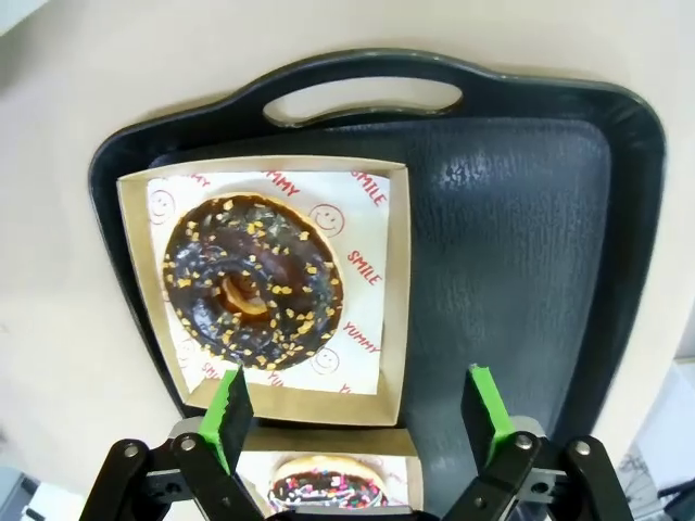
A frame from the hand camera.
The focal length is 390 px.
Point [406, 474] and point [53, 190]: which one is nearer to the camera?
point [53, 190]
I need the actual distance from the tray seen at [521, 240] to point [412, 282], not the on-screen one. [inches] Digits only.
2.5
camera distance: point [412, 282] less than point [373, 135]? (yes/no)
no
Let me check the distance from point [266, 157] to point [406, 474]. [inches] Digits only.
8.8
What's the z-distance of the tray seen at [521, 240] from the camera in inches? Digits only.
7.5
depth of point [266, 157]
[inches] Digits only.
6.0
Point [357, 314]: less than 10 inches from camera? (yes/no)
yes
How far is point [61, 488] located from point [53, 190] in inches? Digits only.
23.1
